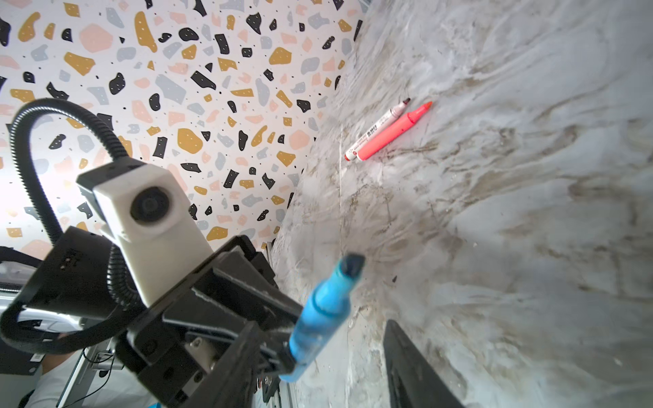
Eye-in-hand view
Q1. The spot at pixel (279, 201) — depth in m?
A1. Approx. 0.707m.

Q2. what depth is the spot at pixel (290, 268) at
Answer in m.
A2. Approx. 0.470m.

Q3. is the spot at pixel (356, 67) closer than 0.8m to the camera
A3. Yes.

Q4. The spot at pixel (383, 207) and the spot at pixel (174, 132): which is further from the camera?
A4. The spot at pixel (174, 132).

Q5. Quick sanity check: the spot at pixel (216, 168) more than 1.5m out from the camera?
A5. No.

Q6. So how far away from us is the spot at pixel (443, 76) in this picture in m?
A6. Approx. 0.247m.

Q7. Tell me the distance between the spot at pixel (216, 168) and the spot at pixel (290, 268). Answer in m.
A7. Approx. 0.359m.

